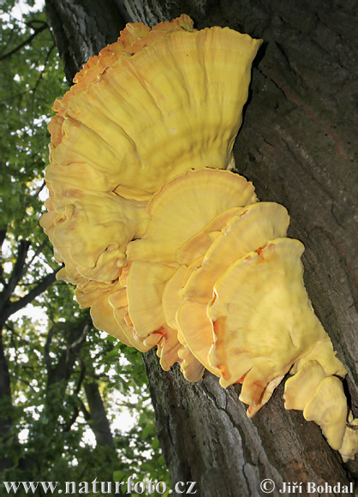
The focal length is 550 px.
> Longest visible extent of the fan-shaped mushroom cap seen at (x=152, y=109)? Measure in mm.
280 mm
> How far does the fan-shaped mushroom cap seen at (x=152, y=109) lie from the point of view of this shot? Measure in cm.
61.3 cm
